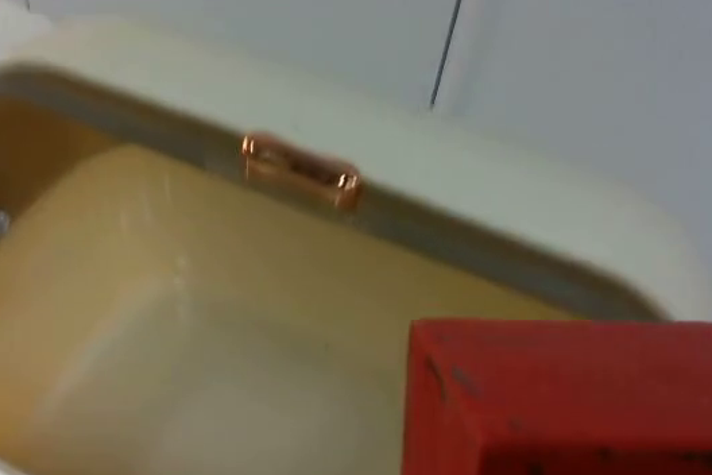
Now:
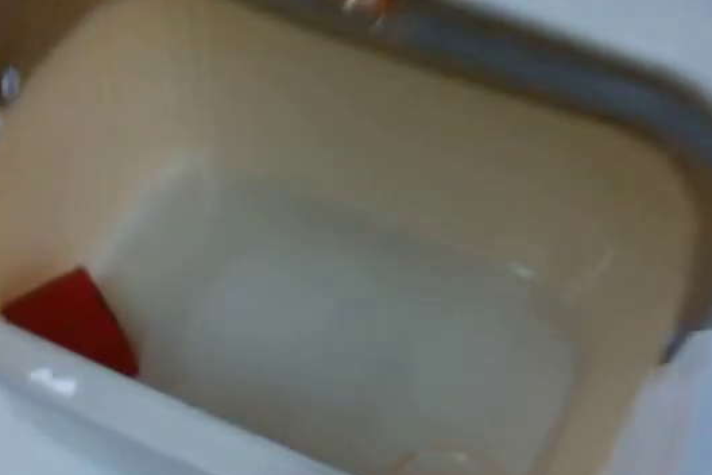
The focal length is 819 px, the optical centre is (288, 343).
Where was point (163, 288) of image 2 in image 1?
[130, 410]
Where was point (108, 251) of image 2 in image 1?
[79, 373]
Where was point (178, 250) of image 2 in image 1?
[146, 374]
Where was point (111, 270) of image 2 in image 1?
[80, 391]
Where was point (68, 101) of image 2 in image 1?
[51, 238]
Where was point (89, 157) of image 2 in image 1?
[68, 286]
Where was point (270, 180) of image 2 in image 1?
[237, 311]
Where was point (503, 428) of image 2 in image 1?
out of view
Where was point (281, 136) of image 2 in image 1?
[249, 273]
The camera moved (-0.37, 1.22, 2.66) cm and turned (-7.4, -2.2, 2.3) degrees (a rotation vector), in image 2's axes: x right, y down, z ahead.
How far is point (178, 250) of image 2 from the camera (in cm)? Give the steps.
In image 1: (146, 374)
Lens distortion: small
Corrected for the turn = (146, 374) rotated by (7.4, 2.2, -2.3) degrees = (177, 273)
Parallax in y = 273 - 250 = 23 px
Pixels from centre = 273 - 343 = -70 px
Depth = (focal length * move down - pixels from centre * move ahead) / parallax = (819 * 1.22 - (-70) * 2.66) / 23 = (999.18 - (-186.2)) / 23 = 1185.38 / 23 = 51.5 cm
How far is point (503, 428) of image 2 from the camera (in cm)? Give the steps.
In image 1: out of view, so can't triangulate
Depth by eye: about 46.6 cm
